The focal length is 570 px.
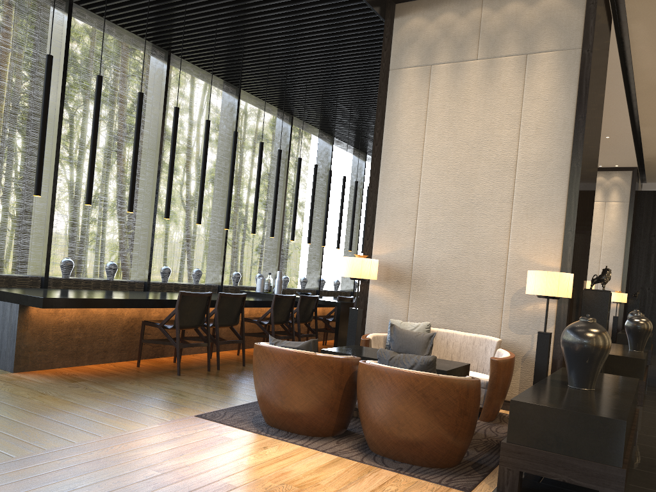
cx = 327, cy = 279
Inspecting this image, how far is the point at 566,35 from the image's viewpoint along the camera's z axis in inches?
206

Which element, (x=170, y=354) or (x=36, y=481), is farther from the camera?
(x=170, y=354)

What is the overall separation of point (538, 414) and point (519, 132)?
3.24 m

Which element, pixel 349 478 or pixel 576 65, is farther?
pixel 576 65

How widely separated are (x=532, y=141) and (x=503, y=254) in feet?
3.60

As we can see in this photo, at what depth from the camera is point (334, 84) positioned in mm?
8464

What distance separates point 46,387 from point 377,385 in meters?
2.84

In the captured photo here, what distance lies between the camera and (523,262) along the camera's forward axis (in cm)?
534

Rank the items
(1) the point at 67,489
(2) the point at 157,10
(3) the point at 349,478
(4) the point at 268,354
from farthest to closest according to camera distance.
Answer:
1. (2) the point at 157,10
2. (4) the point at 268,354
3. (3) the point at 349,478
4. (1) the point at 67,489

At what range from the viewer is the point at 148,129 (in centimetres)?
761

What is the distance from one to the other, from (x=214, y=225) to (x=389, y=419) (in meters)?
6.38

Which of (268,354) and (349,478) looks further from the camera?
(268,354)

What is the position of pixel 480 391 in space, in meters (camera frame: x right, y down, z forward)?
(0.94, 0.69, 3.49)

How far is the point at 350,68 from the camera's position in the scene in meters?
7.74

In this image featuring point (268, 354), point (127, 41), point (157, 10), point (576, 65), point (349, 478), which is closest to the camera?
point (349, 478)

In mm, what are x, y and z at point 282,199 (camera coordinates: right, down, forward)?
(-822, -1456, 10318)

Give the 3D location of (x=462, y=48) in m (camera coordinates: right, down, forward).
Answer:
(1.36, -2.33, 5.72)

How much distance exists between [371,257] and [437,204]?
92 cm

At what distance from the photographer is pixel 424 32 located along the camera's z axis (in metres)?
5.94

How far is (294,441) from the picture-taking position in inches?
147

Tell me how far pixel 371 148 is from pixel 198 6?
6.58m

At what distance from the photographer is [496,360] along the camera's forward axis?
15.5 feet

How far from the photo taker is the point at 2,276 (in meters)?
6.10
